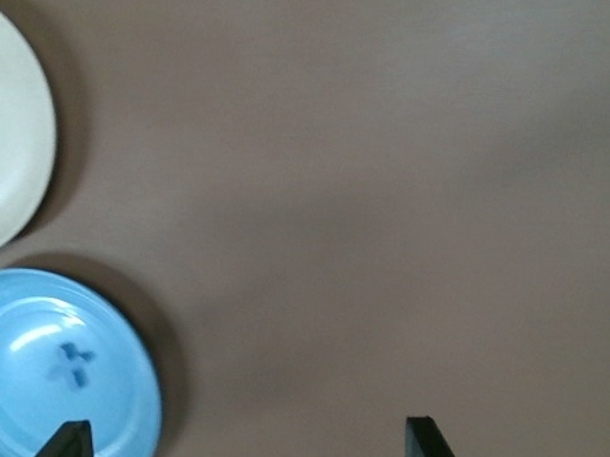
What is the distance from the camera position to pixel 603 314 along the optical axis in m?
0.358

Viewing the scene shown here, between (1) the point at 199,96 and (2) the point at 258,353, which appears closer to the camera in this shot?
(1) the point at 199,96

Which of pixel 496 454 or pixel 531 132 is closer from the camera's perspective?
pixel 531 132

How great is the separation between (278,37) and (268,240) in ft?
0.449

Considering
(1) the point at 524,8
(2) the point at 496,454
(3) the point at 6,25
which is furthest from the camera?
(2) the point at 496,454

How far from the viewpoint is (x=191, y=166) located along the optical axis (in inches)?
14.63

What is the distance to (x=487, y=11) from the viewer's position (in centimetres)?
33.3

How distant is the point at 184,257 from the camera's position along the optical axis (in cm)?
38.4

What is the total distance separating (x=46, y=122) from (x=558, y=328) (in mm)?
383

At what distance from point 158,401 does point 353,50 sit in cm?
28.5

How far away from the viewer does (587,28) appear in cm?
32.8

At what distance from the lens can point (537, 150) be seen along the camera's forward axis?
1.129ft

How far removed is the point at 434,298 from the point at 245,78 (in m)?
0.198

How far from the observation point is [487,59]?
13.30 inches

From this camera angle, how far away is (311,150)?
0.360 meters

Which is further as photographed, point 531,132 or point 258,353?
point 258,353

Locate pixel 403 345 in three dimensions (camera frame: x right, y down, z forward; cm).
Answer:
(6.9, 8.2, 37.7)

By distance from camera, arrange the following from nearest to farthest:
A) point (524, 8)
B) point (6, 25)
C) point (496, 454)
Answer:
point (524, 8), point (6, 25), point (496, 454)

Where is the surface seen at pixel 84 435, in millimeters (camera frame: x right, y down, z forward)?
(-60, 56, 141)

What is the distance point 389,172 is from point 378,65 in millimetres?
70

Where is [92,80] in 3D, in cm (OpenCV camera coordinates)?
(-15.0, -10.5, 36.9)

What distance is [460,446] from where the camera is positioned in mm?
385

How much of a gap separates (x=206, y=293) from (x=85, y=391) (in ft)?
0.427
